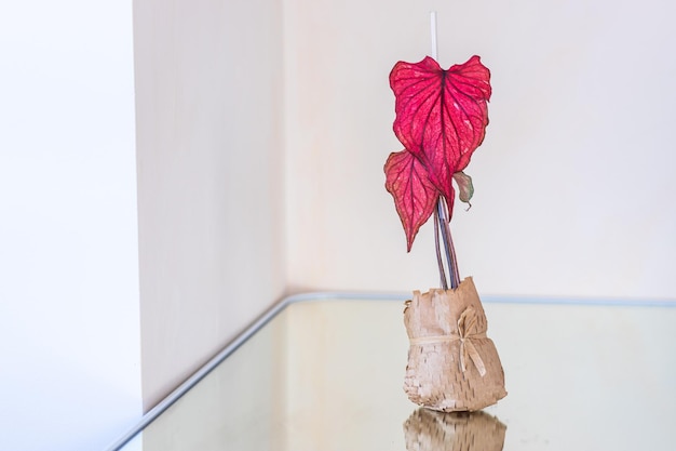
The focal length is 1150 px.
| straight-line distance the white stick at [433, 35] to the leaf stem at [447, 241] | 0.202 m |
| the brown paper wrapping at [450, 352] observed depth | 1.085 m |
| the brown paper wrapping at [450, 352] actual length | 0.117 m |
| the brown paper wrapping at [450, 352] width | 0.082 m |
